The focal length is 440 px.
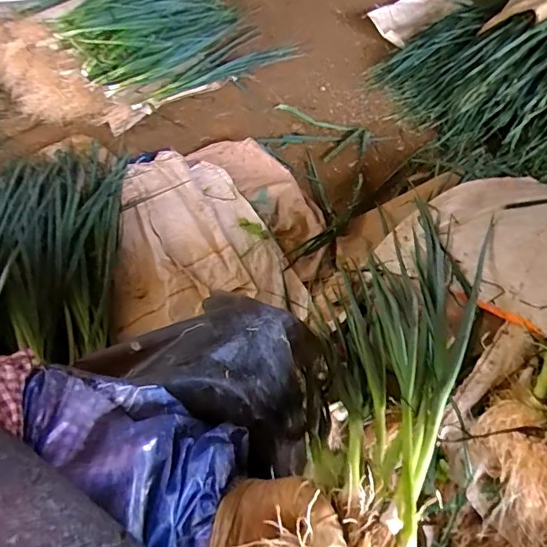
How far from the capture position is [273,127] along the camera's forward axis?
4.180ft

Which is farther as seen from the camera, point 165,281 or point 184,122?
point 184,122

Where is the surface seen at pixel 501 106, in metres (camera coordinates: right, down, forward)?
(0.629, -0.462, 1.173)

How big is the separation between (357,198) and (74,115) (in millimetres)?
872

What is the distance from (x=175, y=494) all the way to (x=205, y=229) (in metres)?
0.747

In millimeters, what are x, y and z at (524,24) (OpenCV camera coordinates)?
(701, -697, 1177)

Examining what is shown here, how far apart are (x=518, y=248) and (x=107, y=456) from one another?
67.0cm

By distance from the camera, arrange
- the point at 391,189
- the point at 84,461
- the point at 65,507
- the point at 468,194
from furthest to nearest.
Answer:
the point at 391,189, the point at 468,194, the point at 84,461, the point at 65,507

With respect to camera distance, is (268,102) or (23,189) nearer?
(23,189)

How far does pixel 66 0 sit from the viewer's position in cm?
141.1

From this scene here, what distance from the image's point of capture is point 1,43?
1331mm

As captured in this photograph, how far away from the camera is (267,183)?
3.698 ft

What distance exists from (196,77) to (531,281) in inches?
46.78

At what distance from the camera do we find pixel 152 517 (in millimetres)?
335

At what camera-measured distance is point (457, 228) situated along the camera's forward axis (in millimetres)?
799

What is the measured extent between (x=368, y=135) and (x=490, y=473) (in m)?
0.971

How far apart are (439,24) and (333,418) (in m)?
1.365

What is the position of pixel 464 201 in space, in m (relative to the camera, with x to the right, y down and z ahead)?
(0.386, -0.146, 0.873)

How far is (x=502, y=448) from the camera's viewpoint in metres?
0.503

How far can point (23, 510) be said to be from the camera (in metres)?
0.227

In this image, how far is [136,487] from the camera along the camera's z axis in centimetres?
34.5

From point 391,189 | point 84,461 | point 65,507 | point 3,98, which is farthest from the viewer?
point 3,98

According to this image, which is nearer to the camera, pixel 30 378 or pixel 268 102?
pixel 30 378
